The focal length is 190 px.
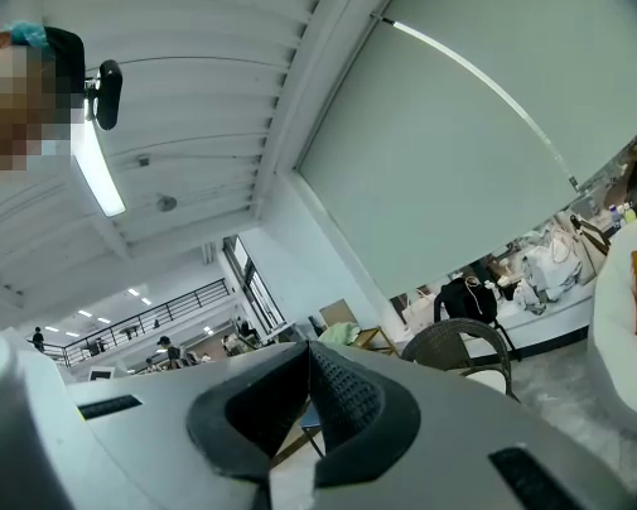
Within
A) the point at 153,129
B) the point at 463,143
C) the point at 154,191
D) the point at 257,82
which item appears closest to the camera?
the point at 463,143

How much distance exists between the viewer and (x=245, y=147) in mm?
1879

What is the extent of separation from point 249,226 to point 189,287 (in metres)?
5.664

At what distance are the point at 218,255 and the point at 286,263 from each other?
5426mm

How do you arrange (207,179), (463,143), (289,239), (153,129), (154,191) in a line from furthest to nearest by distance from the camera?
(289,239)
(207,179)
(154,191)
(153,129)
(463,143)

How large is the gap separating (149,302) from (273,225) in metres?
6.814

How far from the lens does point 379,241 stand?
5.711 feet

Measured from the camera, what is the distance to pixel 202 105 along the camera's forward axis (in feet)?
3.911

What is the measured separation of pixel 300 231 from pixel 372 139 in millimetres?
1270

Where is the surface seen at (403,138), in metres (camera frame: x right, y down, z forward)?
(0.637, -0.866, 1.228)

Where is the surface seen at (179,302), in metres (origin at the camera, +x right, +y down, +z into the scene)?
(-5.361, 1.859, 6.254)

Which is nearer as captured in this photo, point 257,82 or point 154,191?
point 257,82

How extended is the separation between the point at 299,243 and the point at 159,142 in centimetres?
183.4

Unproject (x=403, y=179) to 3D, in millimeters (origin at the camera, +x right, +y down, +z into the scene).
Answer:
(659, -580, 1359)

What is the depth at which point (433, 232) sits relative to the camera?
1.326m

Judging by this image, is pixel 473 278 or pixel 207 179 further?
pixel 207 179

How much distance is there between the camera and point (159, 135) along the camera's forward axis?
3.808ft

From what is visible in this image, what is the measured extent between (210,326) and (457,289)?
802.4 centimetres

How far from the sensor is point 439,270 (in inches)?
54.17

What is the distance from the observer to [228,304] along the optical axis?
6.899 metres

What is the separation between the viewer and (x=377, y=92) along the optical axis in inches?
47.07

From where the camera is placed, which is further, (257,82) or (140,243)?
(140,243)

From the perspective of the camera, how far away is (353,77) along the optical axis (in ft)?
4.130
